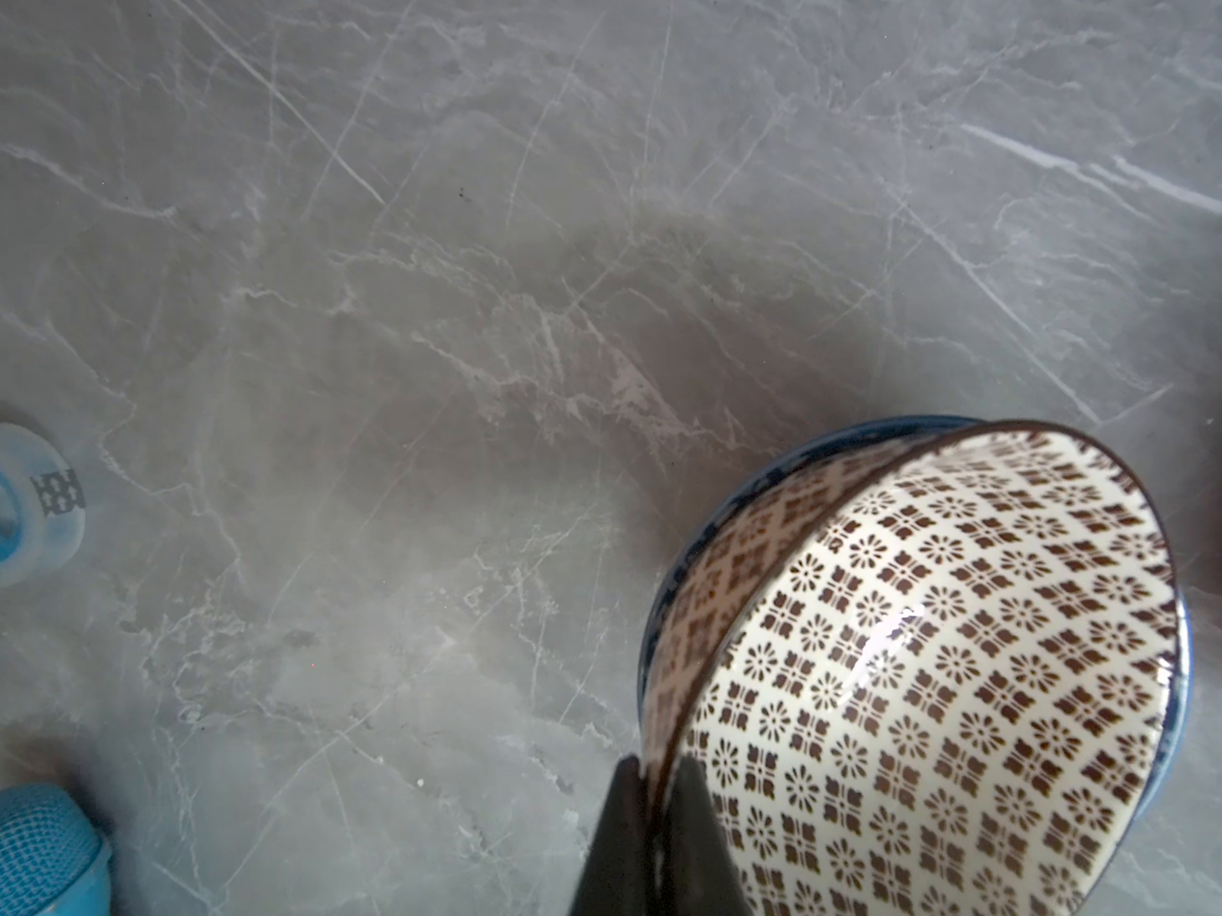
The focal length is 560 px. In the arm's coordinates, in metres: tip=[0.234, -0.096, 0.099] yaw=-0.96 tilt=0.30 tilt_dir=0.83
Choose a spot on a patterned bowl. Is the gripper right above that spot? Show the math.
Patterned bowl: pixel (921, 713)
Going straight down, the gripper lands at: (680, 586)
Gap right in the picture ≈ 0.067 m
Gap up in the picture ≈ -0.023 m
Picture right, in the arm's axes = (cos(yaw), sin(yaw)) = (cos(-0.96), sin(-0.96)) = (0.574, -0.819)
Picture up, in the arm's axes = (-sin(yaw), cos(yaw)) = (0.819, 0.574)
Move = gap right × picture right + gap up × picture up = 0.067 × (0.574, -0.819) + (-0.023) × (0.819, 0.574) = (0.020, -0.068) m
Goal = tip + move = (0.234, -0.096) + (0.020, -0.068) = (0.254, -0.164) m
Length of the move = √(0.020² + (-0.068)²) = 0.071 m
Lined up (within 0.02 m)? 0.071 ≥ 0.02, so no
